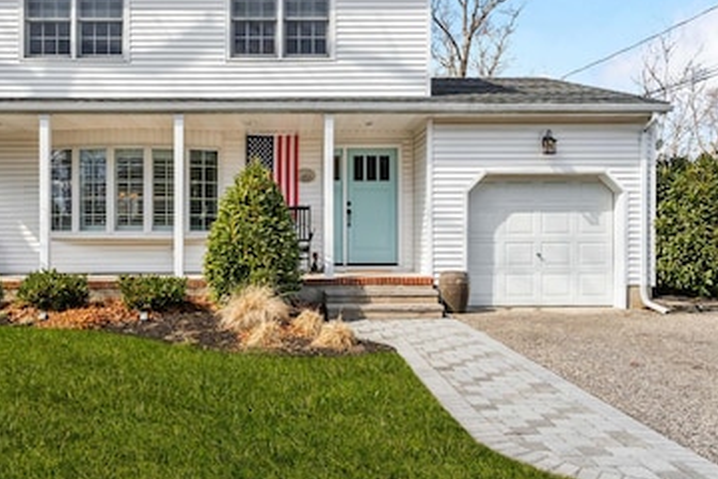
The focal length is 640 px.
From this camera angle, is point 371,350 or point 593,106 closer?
point 371,350

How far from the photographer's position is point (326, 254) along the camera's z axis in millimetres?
10305

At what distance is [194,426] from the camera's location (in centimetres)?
436

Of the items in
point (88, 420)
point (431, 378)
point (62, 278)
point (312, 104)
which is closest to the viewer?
point (88, 420)

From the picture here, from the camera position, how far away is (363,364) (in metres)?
6.38

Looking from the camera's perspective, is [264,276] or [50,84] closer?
[264,276]

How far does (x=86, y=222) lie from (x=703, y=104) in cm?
2890

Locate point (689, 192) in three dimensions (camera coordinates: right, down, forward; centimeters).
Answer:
(520, -76, 1149)

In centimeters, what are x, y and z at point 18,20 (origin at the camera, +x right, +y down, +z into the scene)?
(-570, -369, 1003)

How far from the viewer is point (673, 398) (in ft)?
19.9

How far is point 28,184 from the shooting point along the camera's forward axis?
419 inches

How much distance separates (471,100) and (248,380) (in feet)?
22.0

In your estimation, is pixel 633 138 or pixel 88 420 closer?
pixel 88 420

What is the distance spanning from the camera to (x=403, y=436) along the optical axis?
443cm

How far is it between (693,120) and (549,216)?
77.4ft

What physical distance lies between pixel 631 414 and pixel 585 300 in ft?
19.8

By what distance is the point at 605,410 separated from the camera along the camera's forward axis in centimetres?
549

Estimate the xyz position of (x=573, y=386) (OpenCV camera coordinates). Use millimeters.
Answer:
(1878, 1318, 6243)

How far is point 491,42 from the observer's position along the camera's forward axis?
2523 cm

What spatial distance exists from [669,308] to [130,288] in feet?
27.4

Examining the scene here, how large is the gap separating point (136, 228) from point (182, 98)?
253 centimetres

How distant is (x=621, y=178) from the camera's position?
11.1m

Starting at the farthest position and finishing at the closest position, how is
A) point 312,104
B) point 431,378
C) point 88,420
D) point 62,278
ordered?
point 312,104 > point 62,278 > point 431,378 > point 88,420
